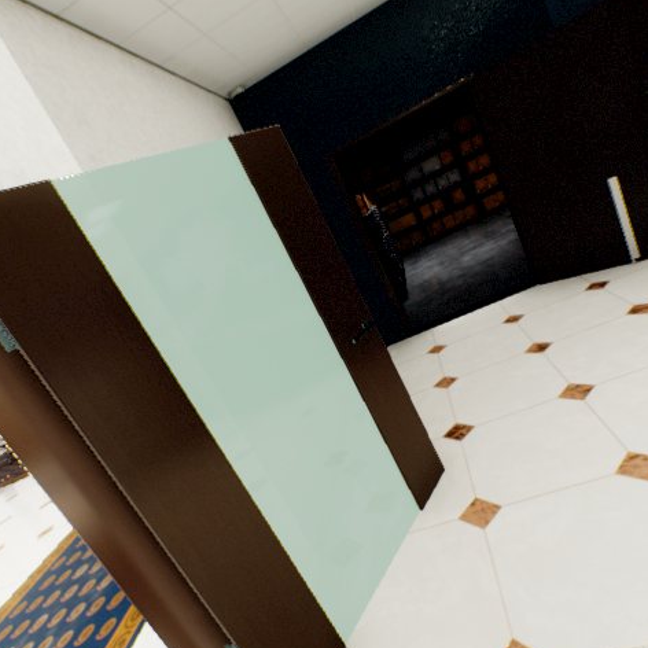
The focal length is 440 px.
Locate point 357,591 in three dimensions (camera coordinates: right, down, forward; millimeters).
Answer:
(163, 1274, 2047)

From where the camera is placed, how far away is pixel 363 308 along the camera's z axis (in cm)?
229

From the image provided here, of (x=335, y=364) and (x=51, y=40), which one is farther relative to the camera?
(x=335, y=364)

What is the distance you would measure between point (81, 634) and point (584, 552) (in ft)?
9.71

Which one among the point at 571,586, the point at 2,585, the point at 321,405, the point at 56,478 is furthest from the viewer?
the point at 2,585

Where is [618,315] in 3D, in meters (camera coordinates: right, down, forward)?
(2.20, -0.06, 3.22)

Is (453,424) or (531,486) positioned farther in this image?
(453,424)

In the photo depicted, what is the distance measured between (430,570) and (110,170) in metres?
2.36

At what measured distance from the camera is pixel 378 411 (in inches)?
87.4

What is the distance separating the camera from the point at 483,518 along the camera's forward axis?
6.84ft

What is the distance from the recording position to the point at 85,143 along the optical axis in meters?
2.00

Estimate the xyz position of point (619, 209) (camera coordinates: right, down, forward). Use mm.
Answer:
(2570, -988, 3777)

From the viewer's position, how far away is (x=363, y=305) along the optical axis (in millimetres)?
2295

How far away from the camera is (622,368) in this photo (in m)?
2.63

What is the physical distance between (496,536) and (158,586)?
143 centimetres

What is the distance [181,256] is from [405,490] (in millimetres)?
1833

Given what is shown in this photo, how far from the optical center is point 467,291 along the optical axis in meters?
5.44

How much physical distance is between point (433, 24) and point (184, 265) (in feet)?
11.1

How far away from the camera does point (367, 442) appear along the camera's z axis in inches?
128

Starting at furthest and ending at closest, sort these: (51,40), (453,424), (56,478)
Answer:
(453,424) → (51,40) → (56,478)

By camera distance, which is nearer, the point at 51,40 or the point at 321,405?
the point at 51,40

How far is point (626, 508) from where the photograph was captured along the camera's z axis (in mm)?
1775

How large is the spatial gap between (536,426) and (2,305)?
2.57 meters
